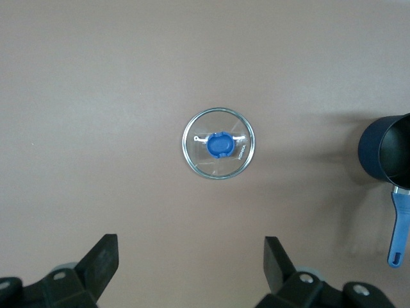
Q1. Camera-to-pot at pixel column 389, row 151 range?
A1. 58.7 cm

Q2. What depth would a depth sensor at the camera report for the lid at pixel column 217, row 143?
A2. 54.4 cm

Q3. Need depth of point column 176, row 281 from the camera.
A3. 63.4 cm

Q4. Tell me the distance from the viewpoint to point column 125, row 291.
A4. 63.5 cm

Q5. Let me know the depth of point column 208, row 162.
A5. 60.4 cm

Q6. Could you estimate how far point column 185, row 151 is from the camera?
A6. 59.8 cm

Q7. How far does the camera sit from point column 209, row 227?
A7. 62.0 cm

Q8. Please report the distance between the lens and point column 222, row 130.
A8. 59.7 cm

